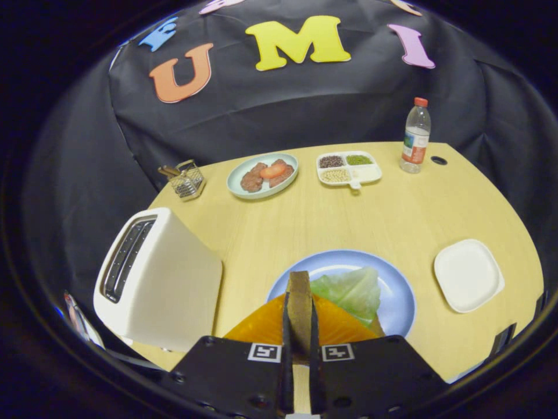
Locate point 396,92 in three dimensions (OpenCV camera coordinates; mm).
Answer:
(432, -540, 480)

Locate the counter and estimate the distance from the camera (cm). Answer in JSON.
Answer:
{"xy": [300, 222], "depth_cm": 36.3}

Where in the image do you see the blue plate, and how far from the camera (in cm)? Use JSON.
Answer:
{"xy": [399, 302], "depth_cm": 17.8}

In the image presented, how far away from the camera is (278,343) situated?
0.068 meters

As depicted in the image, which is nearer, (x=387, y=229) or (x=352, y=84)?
(x=387, y=229)

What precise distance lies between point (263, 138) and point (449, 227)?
714 mm

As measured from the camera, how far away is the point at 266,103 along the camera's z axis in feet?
1.971

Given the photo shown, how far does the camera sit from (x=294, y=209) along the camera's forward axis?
394 mm

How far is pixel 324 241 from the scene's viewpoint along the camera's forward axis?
0.315m

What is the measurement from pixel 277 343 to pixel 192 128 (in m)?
0.859

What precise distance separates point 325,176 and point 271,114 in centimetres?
41.0

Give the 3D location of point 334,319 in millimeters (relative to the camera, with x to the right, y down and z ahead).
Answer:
(31, 76, 90)

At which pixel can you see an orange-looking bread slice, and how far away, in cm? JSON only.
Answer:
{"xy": [335, 326], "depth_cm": 8.1}

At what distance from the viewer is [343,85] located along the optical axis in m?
0.513

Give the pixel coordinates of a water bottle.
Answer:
[415,137]

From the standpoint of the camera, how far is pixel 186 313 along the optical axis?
0.183m

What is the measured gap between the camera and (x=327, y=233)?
32.7 centimetres

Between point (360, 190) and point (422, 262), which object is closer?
point (422, 262)

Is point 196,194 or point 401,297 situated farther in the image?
point 196,194

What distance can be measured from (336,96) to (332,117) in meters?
0.106

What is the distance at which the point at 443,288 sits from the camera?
167 millimetres
